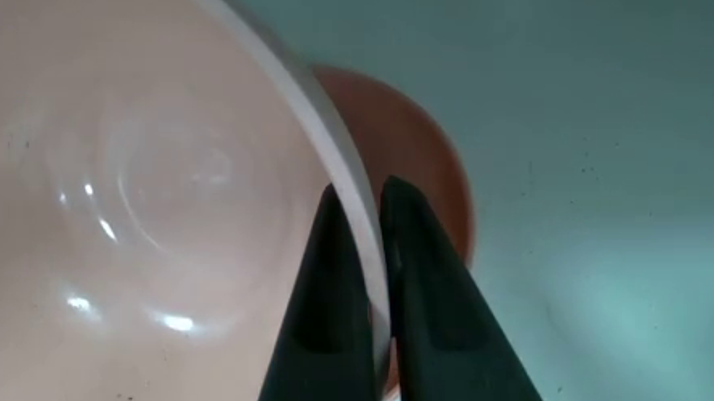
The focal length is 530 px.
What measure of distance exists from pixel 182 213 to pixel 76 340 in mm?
51

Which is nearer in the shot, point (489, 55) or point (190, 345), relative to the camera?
point (190, 345)

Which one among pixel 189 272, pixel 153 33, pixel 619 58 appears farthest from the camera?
pixel 619 58

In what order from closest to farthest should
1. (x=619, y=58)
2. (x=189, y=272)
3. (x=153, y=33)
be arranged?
1. (x=153, y=33)
2. (x=189, y=272)
3. (x=619, y=58)

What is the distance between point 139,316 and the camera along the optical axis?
0.155 metres

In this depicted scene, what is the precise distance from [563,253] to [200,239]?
111 mm

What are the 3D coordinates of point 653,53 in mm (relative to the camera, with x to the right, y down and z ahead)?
(113, -56, 205)

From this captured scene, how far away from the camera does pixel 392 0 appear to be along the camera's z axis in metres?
0.249

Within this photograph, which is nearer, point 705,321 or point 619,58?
point 705,321

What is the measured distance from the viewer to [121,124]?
0.465ft

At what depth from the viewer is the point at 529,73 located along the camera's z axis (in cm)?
21.0

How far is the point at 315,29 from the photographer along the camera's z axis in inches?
9.74

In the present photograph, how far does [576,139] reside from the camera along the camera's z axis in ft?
0.622

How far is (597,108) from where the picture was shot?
195mm

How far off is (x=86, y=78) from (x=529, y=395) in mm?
128

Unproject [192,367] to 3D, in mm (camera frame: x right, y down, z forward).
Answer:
(-47, 48, 148)

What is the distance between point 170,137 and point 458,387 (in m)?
0.104

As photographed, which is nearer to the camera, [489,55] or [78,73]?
[78,73]

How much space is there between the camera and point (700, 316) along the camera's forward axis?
0.151 metres

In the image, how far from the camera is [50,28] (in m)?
0.124

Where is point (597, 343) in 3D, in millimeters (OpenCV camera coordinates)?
(68, 41, 152)

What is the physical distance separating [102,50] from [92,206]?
0.047 metres

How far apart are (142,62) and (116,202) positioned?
4.4 centimetres
